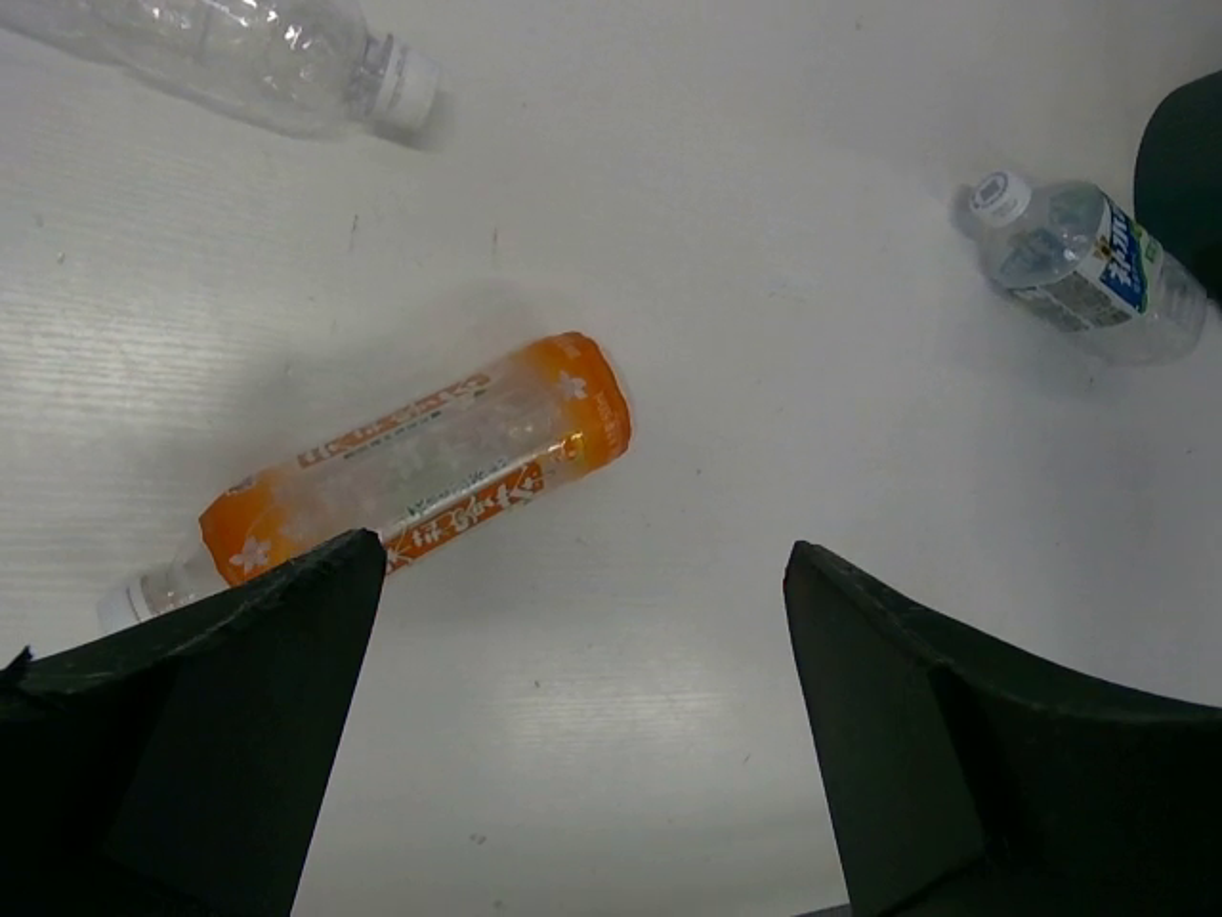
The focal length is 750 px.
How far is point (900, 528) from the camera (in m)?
0.479
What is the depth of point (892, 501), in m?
0.474
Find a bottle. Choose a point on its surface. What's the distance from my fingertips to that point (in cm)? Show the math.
Where the fingertips would meet: at (580, 549), depth ≈ 14.9 cm
Bottle: at (531, 421), depth ≈ 30.6 cm
Ahead = object depth − fingertip depth = 30.6 − 14.9 = 15.7 cm
Right of the fingertips ≈ -2.6 cm
Down from the fingertips ≈ -3.5 cm
Straight-line distance = √(ahead² + right² + down²) = √(15.7² + (-2.6)² + (-3.5)²) = 16.3 cm
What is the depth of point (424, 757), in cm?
36.3
